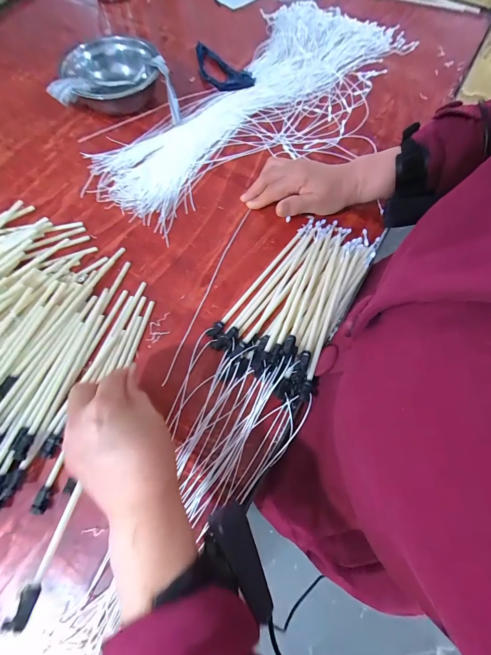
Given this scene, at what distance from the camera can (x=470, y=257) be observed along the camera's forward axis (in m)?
0.154

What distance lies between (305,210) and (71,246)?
0.324 m

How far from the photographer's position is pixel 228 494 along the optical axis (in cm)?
28.1

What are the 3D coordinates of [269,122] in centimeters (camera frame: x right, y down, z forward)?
(4.1, -34.9, 46.6)

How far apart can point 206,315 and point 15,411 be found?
9.11 inches

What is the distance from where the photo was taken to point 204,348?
33.5 cm

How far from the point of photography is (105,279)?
36.6 centimetres

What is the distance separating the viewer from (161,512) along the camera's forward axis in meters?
0.187

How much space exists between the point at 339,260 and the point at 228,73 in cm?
45.3

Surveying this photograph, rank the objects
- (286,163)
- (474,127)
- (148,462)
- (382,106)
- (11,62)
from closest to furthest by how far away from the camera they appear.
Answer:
(148,462) → (474,127) → (286,163) → (382,106) → (11,62)

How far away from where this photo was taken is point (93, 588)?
0.256 metres

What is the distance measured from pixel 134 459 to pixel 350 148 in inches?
20.65

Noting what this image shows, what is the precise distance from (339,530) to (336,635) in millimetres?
798

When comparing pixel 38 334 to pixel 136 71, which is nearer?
pixel 38 334

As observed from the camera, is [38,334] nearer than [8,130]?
Yes

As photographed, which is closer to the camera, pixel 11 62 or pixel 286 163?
pixel 286 163

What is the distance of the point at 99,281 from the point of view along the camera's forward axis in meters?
0.363

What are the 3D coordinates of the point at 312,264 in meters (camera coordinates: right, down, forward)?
(0.090, -0.084, 0.367)

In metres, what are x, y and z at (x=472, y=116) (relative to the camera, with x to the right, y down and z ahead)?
(0.244, -0.227, 0.294)

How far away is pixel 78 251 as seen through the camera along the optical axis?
14.86 inches

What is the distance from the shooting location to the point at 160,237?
391 millimetres

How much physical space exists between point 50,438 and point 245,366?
8.75 inches

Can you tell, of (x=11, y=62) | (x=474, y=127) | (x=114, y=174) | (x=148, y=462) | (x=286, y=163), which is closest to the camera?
(x=148, y=462)
